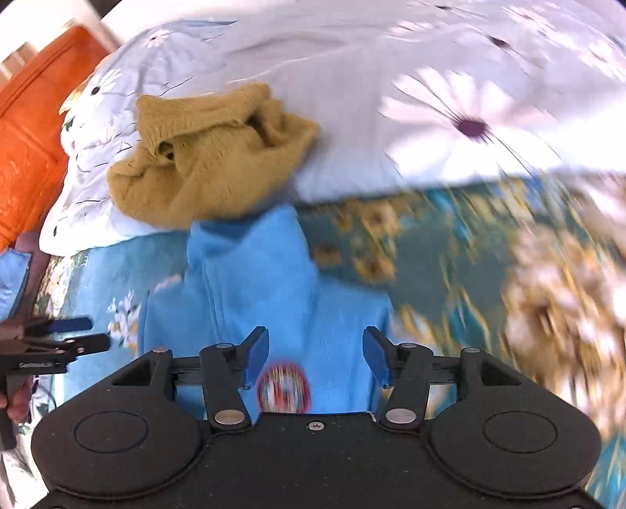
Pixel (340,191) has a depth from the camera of 31.3 cm.
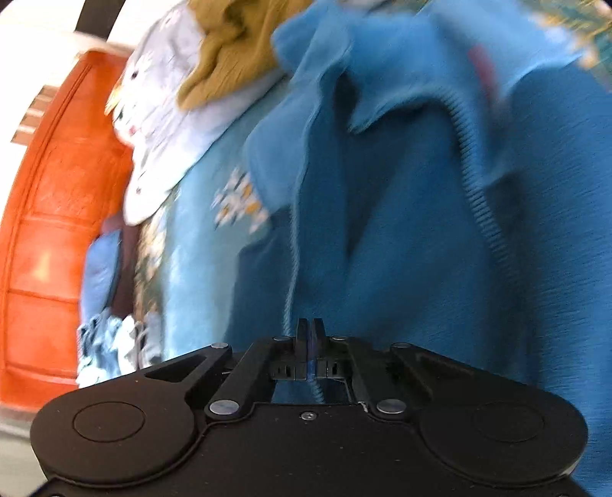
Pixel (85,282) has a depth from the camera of 73.7 cm.
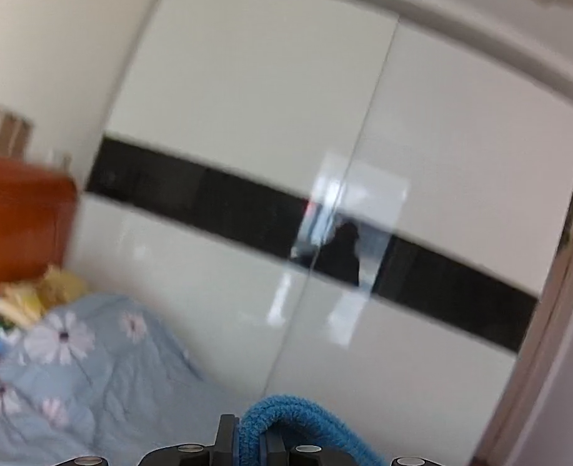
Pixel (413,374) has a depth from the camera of 184.7 cm.
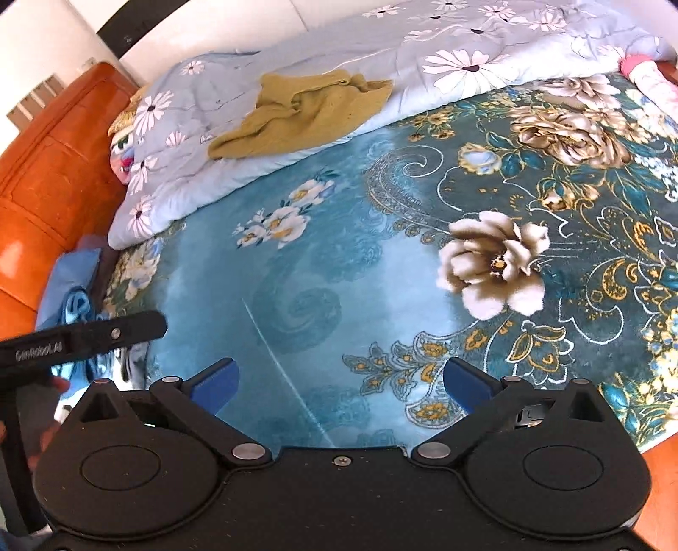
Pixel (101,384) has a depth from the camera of 7.0 cm.
